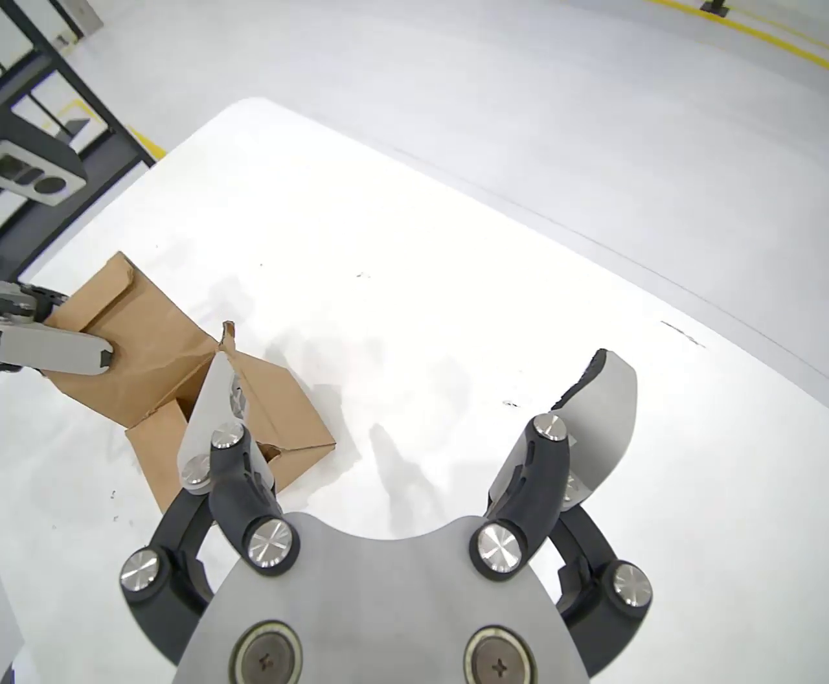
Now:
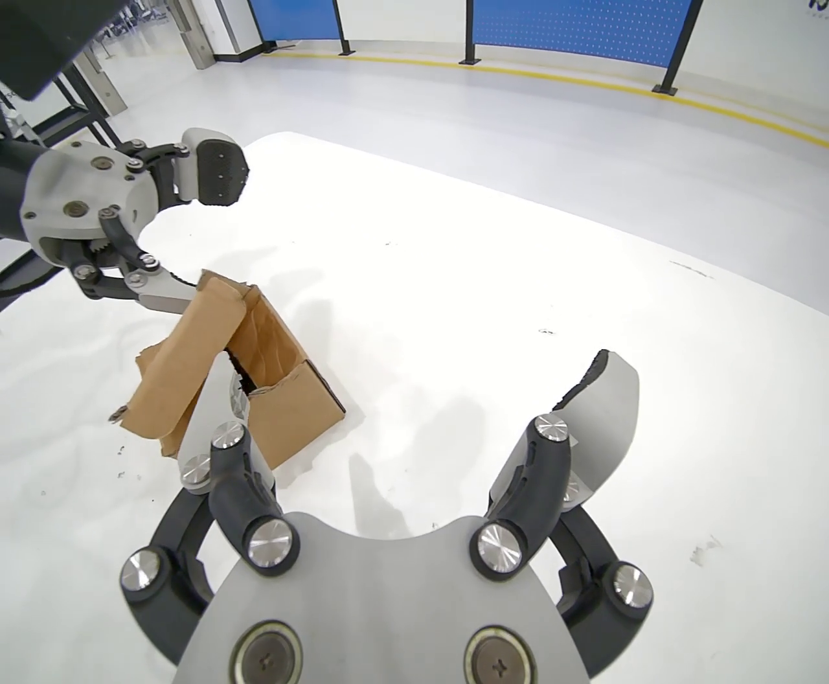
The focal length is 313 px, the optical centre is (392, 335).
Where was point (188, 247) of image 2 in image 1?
[154, 261]
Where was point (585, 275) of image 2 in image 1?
[562, 333]
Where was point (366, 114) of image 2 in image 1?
[365, 26]
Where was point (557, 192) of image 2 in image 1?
[578, 133]
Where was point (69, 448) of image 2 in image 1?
[69, 482]
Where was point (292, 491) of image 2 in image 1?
hidden
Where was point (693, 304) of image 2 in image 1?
[672, 378]
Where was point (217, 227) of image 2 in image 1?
[182, 237]
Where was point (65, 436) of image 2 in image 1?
[64, 470]
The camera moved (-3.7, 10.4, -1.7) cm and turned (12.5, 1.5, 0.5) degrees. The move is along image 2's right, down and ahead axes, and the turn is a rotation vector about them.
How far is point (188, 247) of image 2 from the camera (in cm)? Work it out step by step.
Same point in image 1: (154, 261)
Lens distortion: small
With the camera's turn undone = (154, 261) rotated by (-12.5, -1.5, -0.5) degrees = (147, 332)
Disparity in y = 332 - 247 = 85 px
Pixels from centre = 332 - 335 = -3 px
Depth = (focal length * move down - pixels from centre * move ahead) / disparity = (313 * 10.4 - (-3) * (-1.7)) / 85 = (3255.2 - 5.1) / 85 = 3250.1 / 85 = 38.2 cm
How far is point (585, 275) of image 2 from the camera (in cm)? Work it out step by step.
Same point in image 1: (562, 333)
Lens distortion: too large to triangulate
Depth by eye ≈ 26.3 cm
